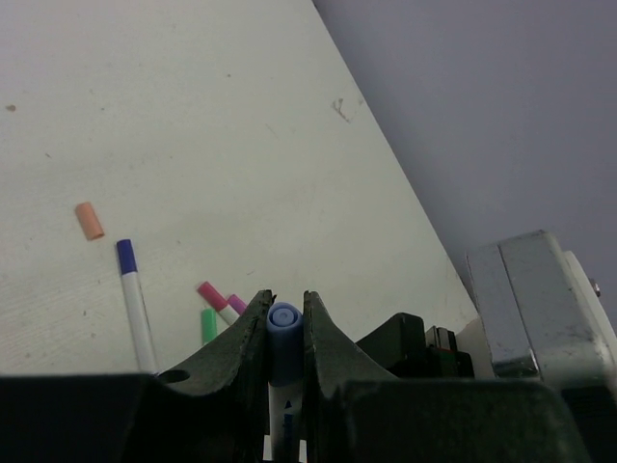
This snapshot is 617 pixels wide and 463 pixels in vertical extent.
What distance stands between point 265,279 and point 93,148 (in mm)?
211

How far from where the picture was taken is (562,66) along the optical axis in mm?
542

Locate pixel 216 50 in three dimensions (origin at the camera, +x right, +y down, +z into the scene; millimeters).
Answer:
(-129, -241, 489)

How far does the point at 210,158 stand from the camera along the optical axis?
424 millimetres

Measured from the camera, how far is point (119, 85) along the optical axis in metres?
0.38

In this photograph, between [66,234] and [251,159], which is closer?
[66,234]

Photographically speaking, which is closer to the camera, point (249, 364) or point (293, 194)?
point (249, 364)

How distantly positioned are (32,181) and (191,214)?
134 millimetres

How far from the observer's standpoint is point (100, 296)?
0.31m

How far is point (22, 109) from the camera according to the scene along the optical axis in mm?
316

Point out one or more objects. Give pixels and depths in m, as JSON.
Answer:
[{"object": "blue cap", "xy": [284, 326], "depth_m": 0.115}, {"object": "table", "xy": [193, 116], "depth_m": 0.428}, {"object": "orange cap", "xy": [89, 220], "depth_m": 0.312}]

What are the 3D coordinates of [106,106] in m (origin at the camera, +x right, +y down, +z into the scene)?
(-0.204, -0.125, 0.365)

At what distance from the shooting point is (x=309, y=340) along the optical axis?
0.10 metres

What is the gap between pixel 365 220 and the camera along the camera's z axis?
0.57m

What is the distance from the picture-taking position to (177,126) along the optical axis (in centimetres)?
41.1

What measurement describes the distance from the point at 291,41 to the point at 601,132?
48.6 cm

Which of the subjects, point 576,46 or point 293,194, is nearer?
point 293,194

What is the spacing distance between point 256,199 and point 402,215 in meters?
0.29
